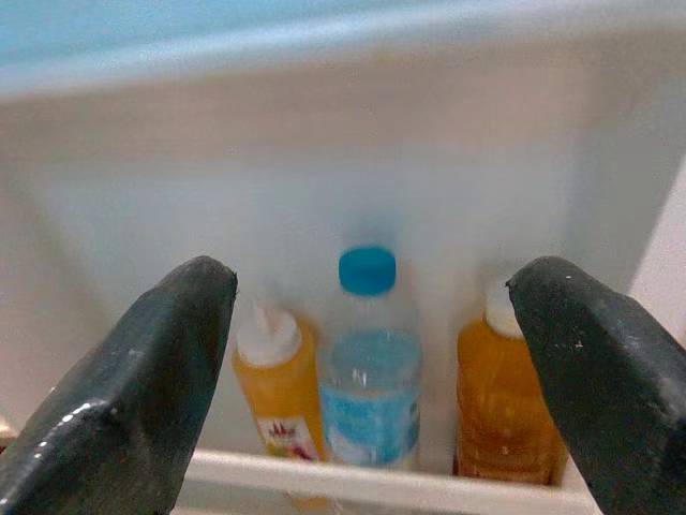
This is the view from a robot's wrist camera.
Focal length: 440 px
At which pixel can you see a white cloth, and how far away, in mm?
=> can't see any white cloth
